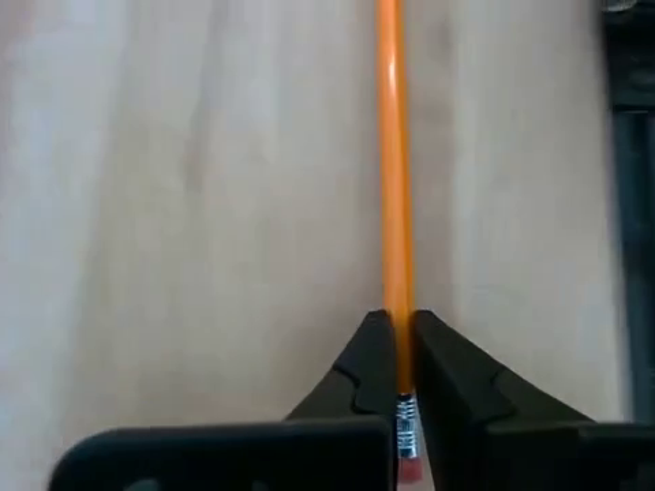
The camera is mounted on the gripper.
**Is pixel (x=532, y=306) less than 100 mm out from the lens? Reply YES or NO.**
YES

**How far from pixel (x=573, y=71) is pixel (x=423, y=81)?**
about 32 mm

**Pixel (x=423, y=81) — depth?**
about 93 mm

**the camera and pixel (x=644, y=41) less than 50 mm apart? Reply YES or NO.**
NO

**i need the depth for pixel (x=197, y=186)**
about 91 mm

